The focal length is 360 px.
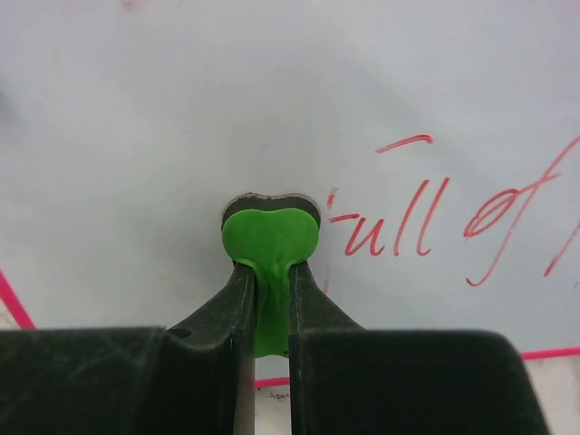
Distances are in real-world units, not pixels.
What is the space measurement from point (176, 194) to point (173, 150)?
0.059 ft

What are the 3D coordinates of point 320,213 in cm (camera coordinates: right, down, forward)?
(1.1, -0.2, 14.7)

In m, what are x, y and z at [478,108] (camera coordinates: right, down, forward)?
(0.071, -0.043, 0.135)

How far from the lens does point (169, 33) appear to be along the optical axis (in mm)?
117

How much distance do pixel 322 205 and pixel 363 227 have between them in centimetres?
2.2

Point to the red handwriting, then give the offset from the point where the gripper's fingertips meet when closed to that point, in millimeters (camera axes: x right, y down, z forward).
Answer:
(426, 222), offset (65, -18, 7)

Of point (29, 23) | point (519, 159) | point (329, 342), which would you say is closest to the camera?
point (329, 342)

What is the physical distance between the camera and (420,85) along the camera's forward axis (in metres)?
0.13

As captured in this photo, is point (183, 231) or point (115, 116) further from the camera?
point (183, 231)

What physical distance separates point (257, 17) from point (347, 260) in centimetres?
10.3

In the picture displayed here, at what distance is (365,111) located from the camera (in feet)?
0.43

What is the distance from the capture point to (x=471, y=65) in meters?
0.13

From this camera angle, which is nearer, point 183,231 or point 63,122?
point 63,122

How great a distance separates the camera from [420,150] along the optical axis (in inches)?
5.54

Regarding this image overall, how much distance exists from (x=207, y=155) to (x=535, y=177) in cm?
13.7

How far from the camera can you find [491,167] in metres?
0.15

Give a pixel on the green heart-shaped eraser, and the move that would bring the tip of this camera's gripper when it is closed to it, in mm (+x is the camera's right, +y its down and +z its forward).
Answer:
(270, 237), offset (-2, -13, -24)

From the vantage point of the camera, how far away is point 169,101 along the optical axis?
126 millimetres

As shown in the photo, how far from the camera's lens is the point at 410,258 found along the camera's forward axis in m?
0.17
